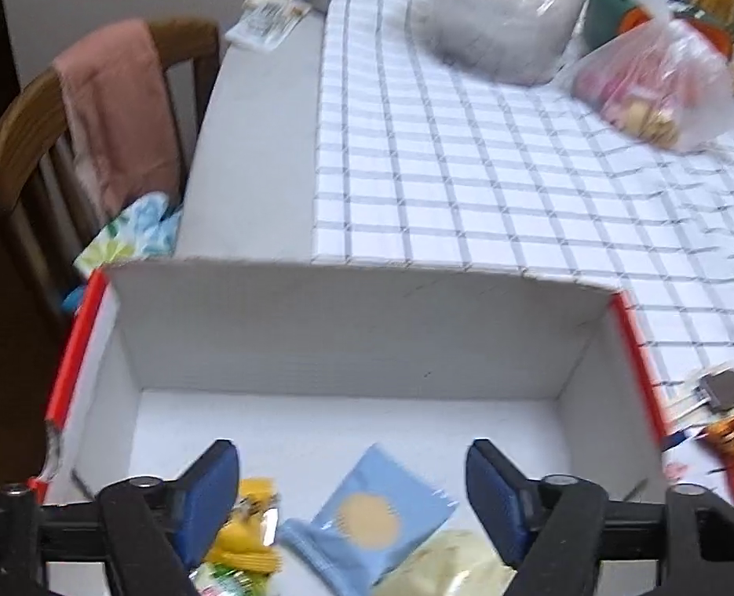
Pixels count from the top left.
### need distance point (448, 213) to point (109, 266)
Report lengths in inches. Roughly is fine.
About 12 inches.

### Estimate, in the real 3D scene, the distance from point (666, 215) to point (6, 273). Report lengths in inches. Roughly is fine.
About 60 inches.

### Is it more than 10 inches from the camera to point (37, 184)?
Yes.

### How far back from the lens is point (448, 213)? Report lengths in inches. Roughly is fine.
About 20 inches.

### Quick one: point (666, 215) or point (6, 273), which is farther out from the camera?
Point (6, 273).

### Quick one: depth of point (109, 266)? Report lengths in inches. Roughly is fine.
About 11 inches.

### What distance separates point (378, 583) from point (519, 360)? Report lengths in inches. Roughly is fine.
About 6 inches.

